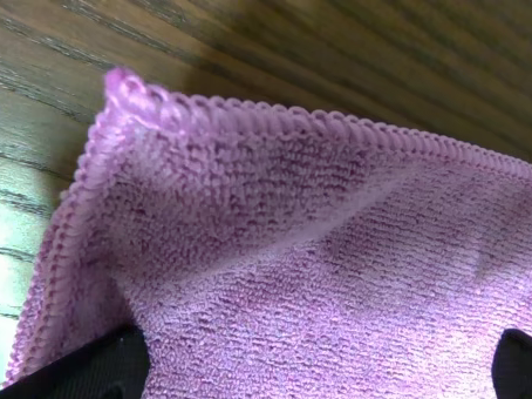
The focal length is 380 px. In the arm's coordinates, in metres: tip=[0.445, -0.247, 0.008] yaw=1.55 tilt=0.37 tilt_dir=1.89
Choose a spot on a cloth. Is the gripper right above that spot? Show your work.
Cloth: pixel (321, 248)
Going straight down, the gripper lands at: (298, 321)
Gap right in the picture ≈ 0.007 m
Gap up in the picture ≈ 0.021 m
Picture right, in the arm's axes = (cos(yaw), sin(yaw)) = (cos(1.55), sin(1.55)) = (0.021, 1.000)
Picture up, in the arm's axes = (-sin(yaw), cos(yaw)) = (-1.000, 0.021)
Move = gap right × picture right + gap up × picture up = 0.007 × (0.021, 1.000) + 0.021 × (-1.000, 0.021) = (-0.021, 0.007) m
New position = tip + move = (0.445, -0.247) + (-0.021, 0.007) = (0.424, -0.240) m
Length of the move = √((-0.021)² + 0.007²) = 0.022 m
Lined up (within 0.02 m)? 0.022 ≥ 0.02, so no
